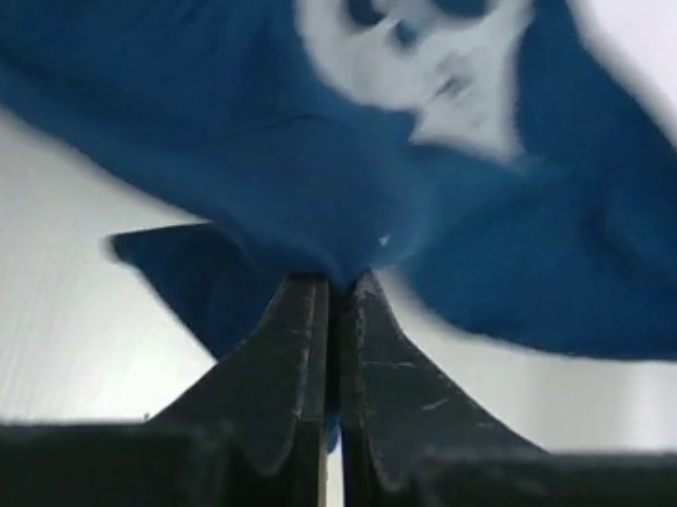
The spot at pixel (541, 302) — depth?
50.3 cm.
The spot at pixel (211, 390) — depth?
9.0 cm.
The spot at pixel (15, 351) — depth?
36.0 cm.
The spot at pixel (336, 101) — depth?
45.1 cm.
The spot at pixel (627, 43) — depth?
60.2 cm.
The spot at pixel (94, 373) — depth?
37.7 cm.
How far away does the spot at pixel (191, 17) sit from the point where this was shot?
Approximately 40.6 cm.
